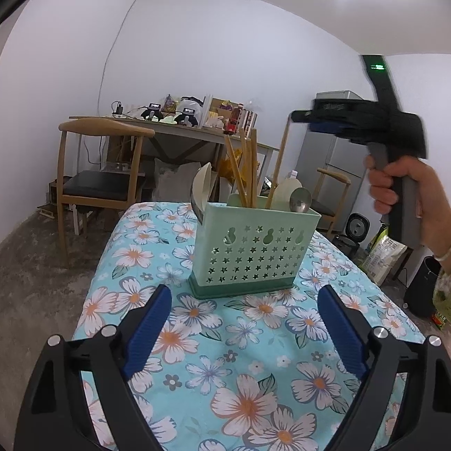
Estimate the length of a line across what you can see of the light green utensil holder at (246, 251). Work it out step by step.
Actual size ≈ 15.6 cm
Edge pixels: (247, 293), (262, 197)
Size in the image = sqrt((262 - 247)^2 + (293 - 197)^2) = 97 px
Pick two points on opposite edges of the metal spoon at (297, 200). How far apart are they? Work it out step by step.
Actual size ≈ 3.9 cm
Edge pixels: (289, 200), (312, 200)
Size in the image = 312 - 289 = 23 px
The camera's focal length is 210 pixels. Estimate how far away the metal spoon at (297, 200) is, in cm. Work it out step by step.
Distance from the camera = focal length * actual size / size in the image = 210 * 3.9 / 23 = 35.6 cm
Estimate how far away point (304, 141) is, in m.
2.421
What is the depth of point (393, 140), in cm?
15.2
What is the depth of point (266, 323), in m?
0.276
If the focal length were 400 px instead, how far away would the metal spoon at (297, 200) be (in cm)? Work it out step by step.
Distance from the camera = focal length * actual size / size in the image = 400 * 3.9 / 23 = 67.8 cm
